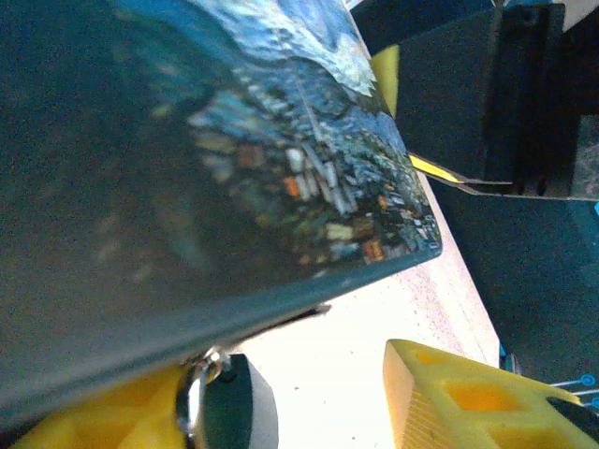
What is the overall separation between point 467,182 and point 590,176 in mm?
42

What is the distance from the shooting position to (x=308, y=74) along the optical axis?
0.074m

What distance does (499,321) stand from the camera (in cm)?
62.8

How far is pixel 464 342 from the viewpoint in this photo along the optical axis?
391 millimetres

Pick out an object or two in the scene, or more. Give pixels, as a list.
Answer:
- padlock (213, 398)

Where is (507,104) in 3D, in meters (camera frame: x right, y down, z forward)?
(0.073, -0.042, 0.127)

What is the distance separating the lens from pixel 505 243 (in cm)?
61.6

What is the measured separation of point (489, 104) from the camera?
0.126 m

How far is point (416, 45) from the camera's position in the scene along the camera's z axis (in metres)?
0.127

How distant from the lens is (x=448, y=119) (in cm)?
12.8

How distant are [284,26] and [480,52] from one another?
0.083 metres

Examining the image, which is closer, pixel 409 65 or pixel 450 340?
pixel 409 65

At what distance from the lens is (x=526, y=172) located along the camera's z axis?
0.127 metres

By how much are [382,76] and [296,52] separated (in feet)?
0.224

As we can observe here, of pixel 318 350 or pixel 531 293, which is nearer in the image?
pixel 318 350

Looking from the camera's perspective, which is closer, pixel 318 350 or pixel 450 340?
pixel 318 350

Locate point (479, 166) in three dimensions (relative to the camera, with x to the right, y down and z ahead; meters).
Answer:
(0.064, -0.020, 0.129)

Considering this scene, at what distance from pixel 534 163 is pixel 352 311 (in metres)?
0.123
